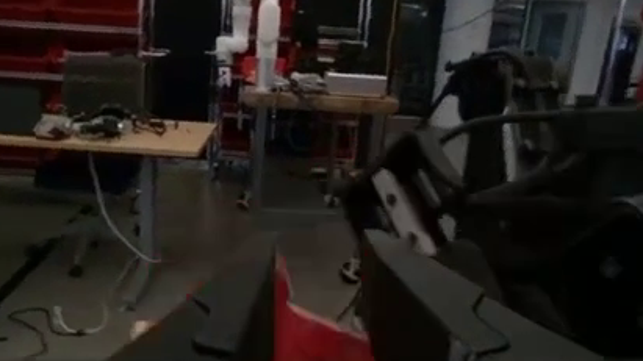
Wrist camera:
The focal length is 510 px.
[request] What is the distance between the camera and the packet at (312, 352) in cm? Number only.
[reply] 14
[request] Estimate how far from the lens the spot at pixel (534, 63) is. Measure in cm. Number only.
[reply] 43
[request] Which one is closer up, the spot at pixel (130, 203) or the spot at pixel (481, 280)?
[reply] spot at pixel (481, 280)
[request] The spot at pixel (129, 80) is how far from the camera in cm? Number only.
[reply] 285
[request] what depth is the spot at pixel (154, 124) at
Measure in cm. Number only.
[reply] 255
[request] depth of the spot at pixel (79, 238)
Measure in cm. Number only.
[reply] 288
[request] Could you estimate how far the spot at pixel (44, 260) is from the camera in cm? Number only.
[reply] 258
